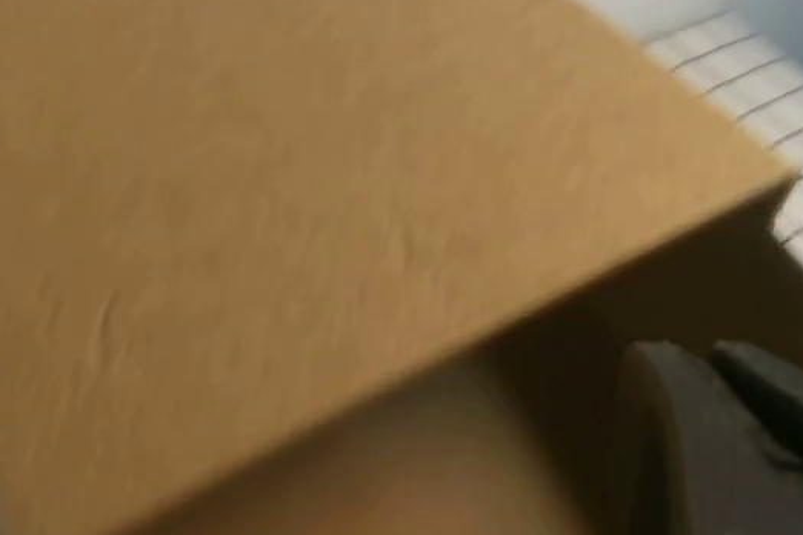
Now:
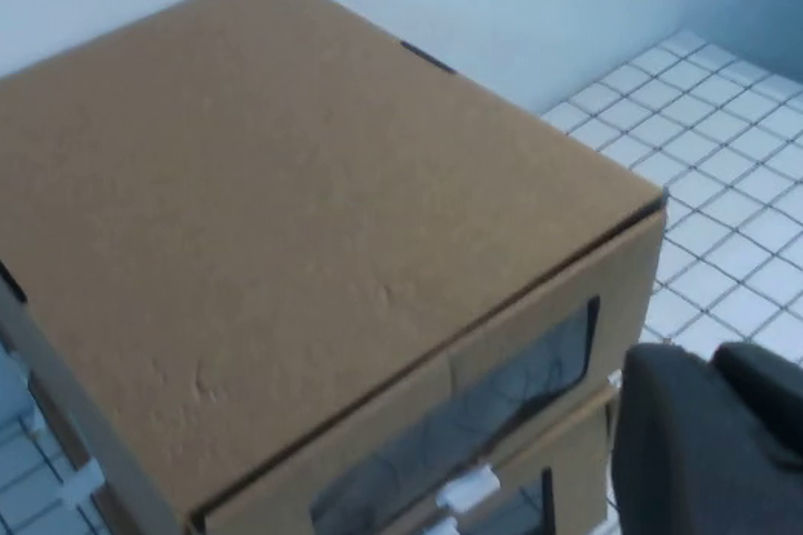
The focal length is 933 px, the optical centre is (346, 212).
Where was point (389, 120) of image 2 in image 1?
[432, 8]
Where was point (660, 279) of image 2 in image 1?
hidden
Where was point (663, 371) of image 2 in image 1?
on the gripper
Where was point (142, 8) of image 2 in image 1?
out of view
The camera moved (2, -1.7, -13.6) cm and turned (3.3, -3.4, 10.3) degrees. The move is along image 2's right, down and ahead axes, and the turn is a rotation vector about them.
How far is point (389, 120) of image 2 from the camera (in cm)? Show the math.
Same point in image 1: (432, 8)
Lens distortion: small
Corrected for the turn = (432, 8) rotated by (-3.3, 3.4, -10.3) degrees = (454, 45)
Shift in y = 45 - 120 = -75 px
Pixels from centre = 45 - 212 = -167 px
Depth = (focal length · move down - pixels from centre · move ahead) / shift = (933 · (-1.7) - (-167) · (-13.6)) / (-75) = (-1586.1 - 2271.2) / (-75) = -3857.3 / (-75) = 51.4 cm
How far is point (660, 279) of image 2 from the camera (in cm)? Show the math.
Same point in image 1: hidden, so can't triangulate
Depth by eye ≈ 80.7 cm
